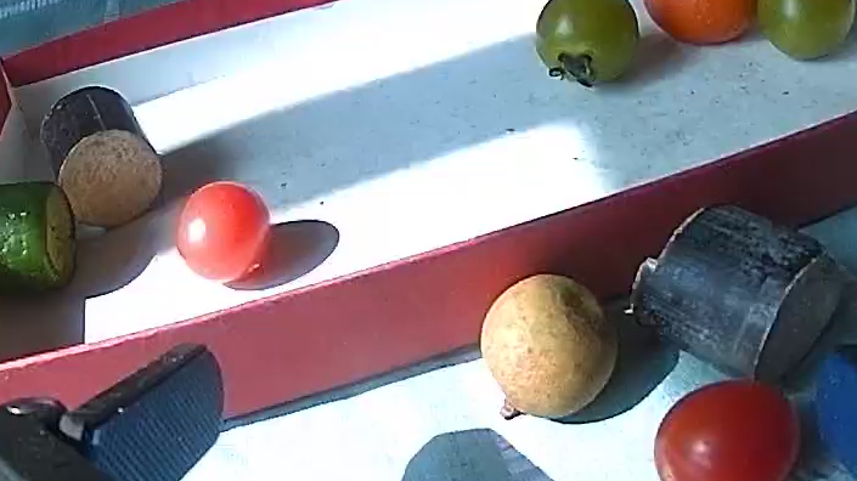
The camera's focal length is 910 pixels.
In which direction, rightward or leftward from the camera, would a sideways sweep of the red cherry tomato at (727, 445) bring it into contact with the tan longan? Answer in JSON. Answer: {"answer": "leftward"}
If the image centre were the origin and the x-axis pointed left, would the red cherry tomato at (727, 445)'s x value be negative or positive? Answer in JSON. Answer: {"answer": "negative"}
